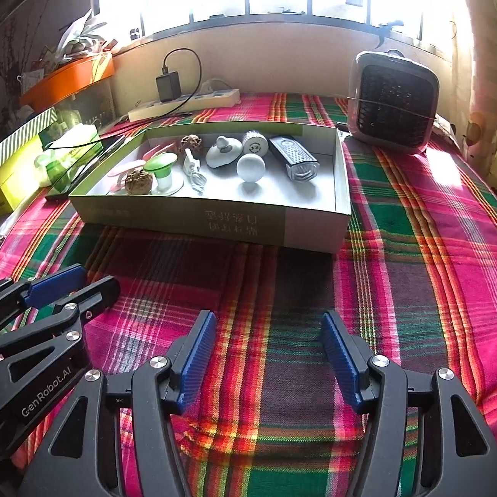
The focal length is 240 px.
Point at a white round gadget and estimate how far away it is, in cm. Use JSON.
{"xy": [250, 166], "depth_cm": 19.2}
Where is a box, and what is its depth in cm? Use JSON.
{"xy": [280, 211], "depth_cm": 13.5}
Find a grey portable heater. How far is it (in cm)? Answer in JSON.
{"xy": [392, 92], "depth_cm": 19.8}
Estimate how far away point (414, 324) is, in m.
0.119
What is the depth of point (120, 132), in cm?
36.9
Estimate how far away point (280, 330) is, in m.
0.122
